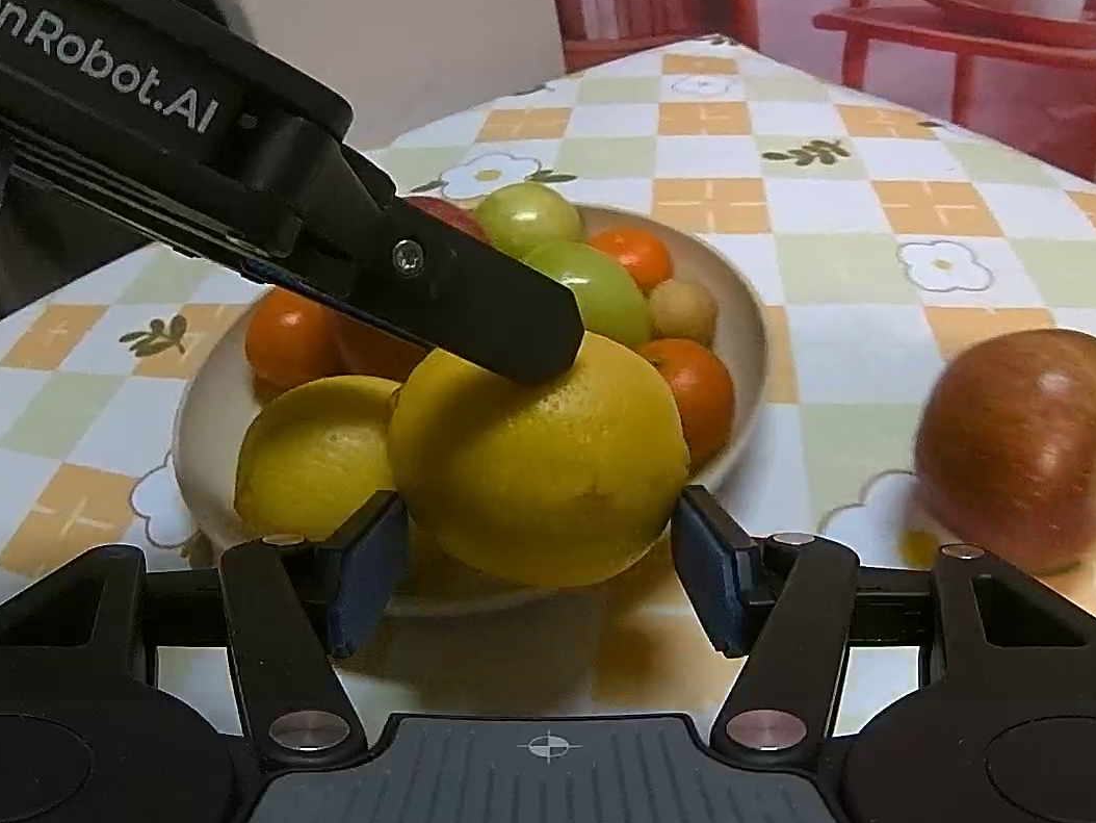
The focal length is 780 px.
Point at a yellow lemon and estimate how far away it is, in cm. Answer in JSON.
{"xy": [554, 483], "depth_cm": 12.2}
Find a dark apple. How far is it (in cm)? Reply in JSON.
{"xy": [1034, 421], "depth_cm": 15.4}
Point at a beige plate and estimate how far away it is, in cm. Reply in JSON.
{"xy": [219, 403], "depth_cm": 26.1}
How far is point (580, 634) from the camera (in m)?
0.189
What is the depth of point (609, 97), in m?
0.493
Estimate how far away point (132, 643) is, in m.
0.065
